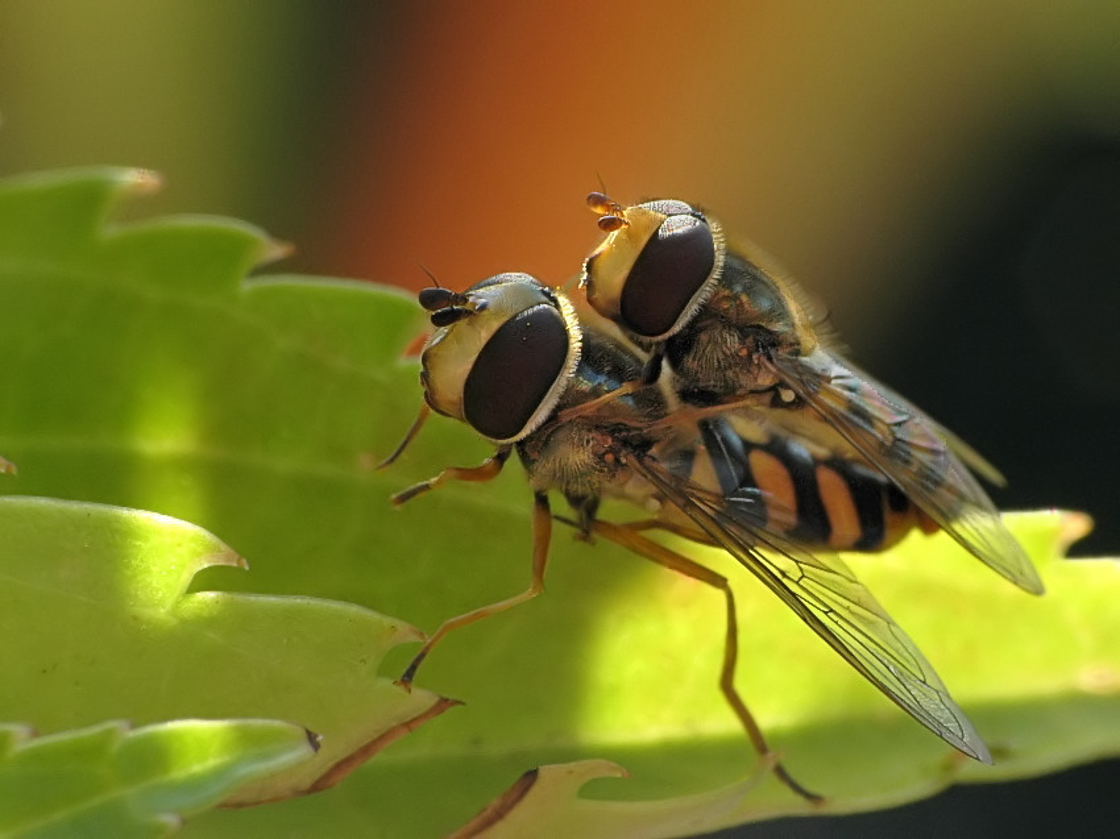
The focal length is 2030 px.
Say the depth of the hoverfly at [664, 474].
~3.2 centimeters.

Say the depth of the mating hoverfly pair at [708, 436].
~3.4 centimeters.

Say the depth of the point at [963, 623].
~3.0 centimeters.

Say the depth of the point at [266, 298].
~2.8 centimeters.

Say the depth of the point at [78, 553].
~2.4 centimeters.

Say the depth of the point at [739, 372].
~3.4 centimeters.

